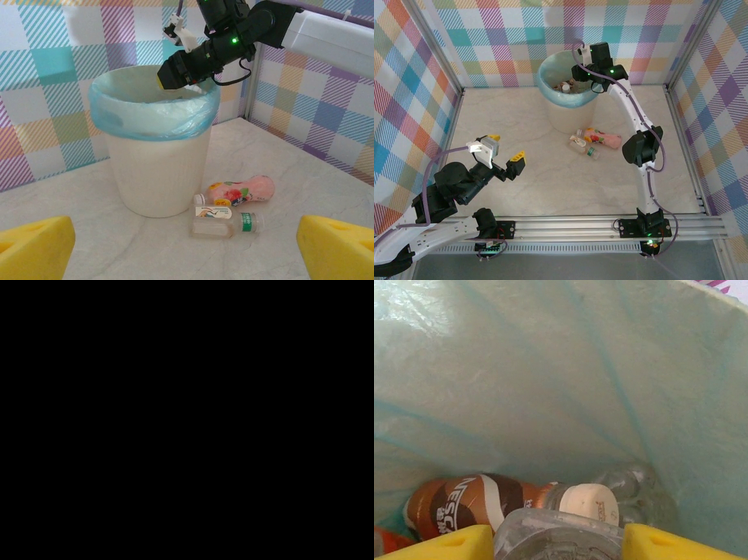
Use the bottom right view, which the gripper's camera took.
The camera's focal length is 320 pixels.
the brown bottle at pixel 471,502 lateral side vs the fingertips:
Left
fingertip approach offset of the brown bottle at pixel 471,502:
8 cm
